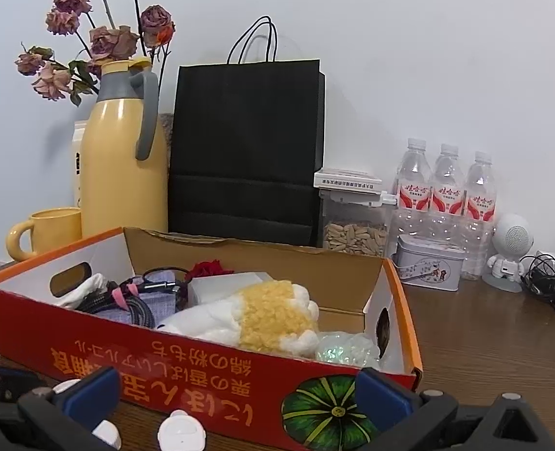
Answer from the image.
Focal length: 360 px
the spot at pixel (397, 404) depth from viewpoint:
9.4cm
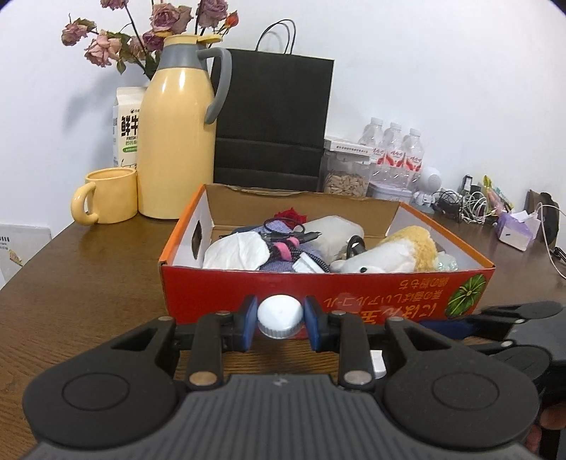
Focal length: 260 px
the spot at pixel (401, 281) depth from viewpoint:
19.4cm
